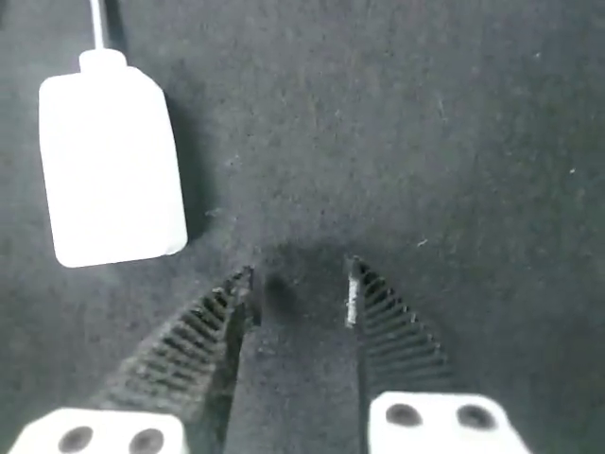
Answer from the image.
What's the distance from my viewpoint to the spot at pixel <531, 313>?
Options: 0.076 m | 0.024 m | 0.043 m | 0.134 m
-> 0.134 m
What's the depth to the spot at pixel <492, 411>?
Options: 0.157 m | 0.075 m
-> 0.075 m
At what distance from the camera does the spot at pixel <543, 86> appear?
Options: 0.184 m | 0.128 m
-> 0.128 m
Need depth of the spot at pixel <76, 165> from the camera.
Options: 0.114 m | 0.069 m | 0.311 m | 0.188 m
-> 0.114 m
